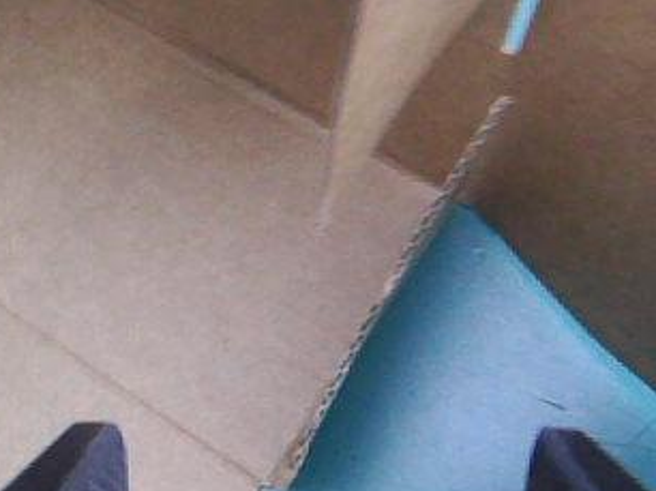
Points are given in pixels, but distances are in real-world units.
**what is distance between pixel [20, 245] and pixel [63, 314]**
approx. 26 mm

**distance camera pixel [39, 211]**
approx. 326 mm

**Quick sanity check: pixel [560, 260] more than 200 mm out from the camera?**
yes

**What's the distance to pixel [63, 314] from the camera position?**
approx. 316 mm

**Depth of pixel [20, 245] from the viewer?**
approx. 323 mm

